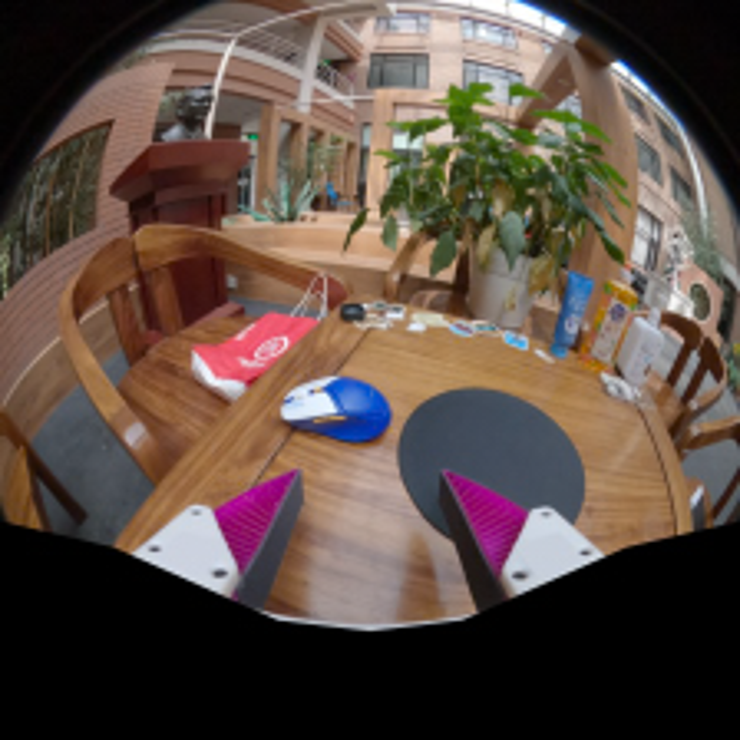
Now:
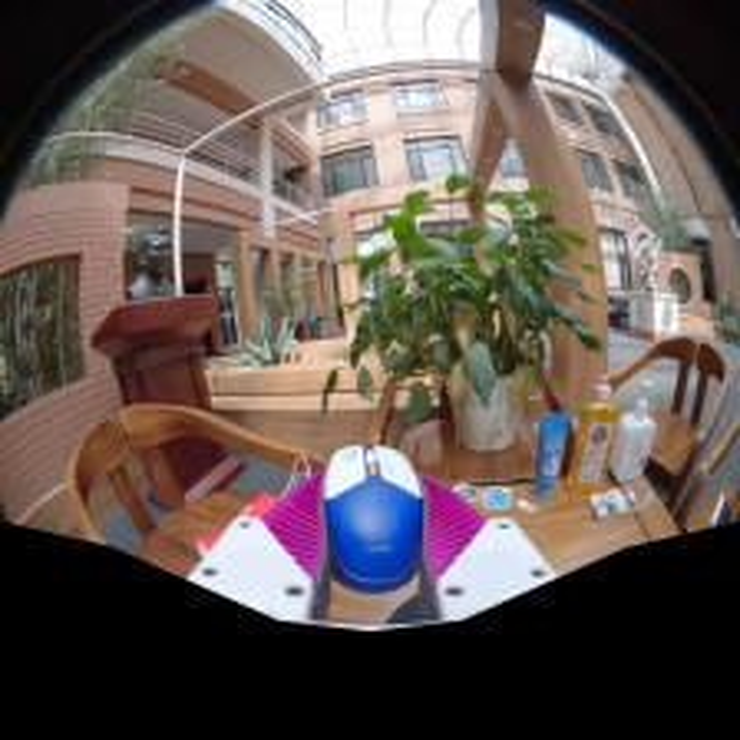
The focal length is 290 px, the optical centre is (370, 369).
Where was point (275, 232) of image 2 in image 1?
[310, 109]
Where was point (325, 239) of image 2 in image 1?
[360, 124]
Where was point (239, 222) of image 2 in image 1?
[275, 97]
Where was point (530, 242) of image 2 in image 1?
[576, 158]
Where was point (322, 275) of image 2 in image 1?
[349, 156]
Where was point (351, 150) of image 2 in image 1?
[406, 54]
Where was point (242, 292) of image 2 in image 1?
[265, 158]
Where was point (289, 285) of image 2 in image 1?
[314, 158]
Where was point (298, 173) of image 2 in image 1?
[345, 64]
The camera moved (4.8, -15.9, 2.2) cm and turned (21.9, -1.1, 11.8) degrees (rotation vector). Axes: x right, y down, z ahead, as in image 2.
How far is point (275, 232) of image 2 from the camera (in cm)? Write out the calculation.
In image 1: (310, 109)
Lens distortion: too large to triangulate
Depth: about 603.0 cm
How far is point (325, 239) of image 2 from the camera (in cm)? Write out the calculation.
In image 1: (360, 124)
Lens distortion: too large to triangulate
Depth: about 795.5 cm
